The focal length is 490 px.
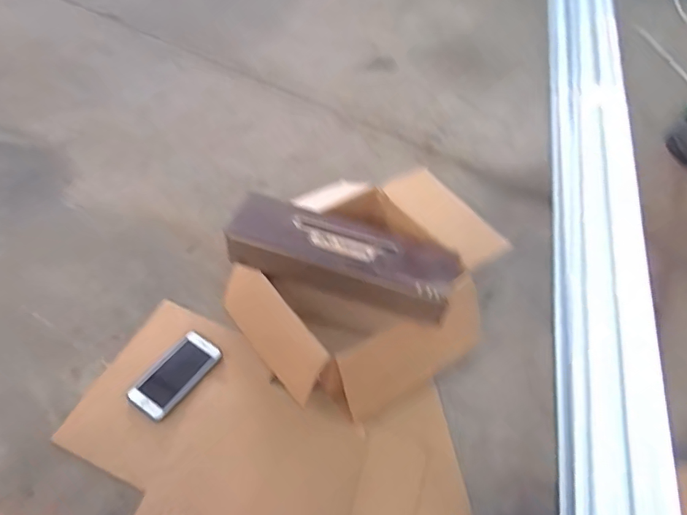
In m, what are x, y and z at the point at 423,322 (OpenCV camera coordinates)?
(0.134, 0.109, 0.817)

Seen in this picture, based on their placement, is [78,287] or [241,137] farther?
[241,137]

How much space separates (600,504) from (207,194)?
93.0 centimetres

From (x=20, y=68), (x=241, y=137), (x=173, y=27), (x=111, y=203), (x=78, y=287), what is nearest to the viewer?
(x=78, y=287)

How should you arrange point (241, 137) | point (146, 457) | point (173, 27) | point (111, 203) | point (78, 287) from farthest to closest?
1. point (173, 27)
2. point (241, 137)
3. point (111, 203)
4. point (78, 287)
5. point (146, 457)

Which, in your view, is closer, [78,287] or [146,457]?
[146,457]

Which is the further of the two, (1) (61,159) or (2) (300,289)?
(1) (61,159)

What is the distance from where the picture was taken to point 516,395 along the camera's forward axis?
903mm

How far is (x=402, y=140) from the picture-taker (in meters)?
1.345

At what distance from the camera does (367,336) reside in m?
0.817

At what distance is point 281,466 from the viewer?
2.492 feet

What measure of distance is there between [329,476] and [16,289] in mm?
710

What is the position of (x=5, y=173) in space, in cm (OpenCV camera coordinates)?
(-79.3, -19.8, 114.4)

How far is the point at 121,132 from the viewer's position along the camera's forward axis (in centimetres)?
122.7

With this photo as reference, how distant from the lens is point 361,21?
5.341ft

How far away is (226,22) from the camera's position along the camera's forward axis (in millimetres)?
1846

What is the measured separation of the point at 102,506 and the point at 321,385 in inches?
15.02

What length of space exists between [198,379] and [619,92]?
3.953 ft

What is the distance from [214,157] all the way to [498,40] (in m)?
1.032

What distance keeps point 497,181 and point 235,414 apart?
2.936 ft

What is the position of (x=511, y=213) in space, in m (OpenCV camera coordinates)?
(0.430, -0.114, 1.248)

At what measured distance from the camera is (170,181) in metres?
1.135

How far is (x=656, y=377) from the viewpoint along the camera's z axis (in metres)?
0.722
